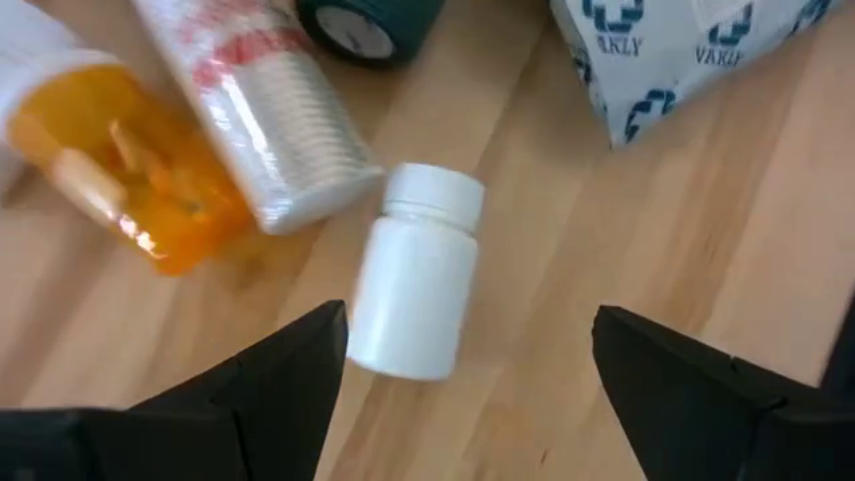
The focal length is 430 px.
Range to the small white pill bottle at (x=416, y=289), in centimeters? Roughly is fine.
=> 15 centimeters.
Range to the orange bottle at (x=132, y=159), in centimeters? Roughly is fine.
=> 14 centimeters.
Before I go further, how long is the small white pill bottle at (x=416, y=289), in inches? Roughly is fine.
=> 3 inches.
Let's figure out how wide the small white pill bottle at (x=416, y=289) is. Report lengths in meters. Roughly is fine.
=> 0.04 meters.
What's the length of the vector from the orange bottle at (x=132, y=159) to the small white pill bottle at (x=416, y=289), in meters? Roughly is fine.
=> 0.10 meters.
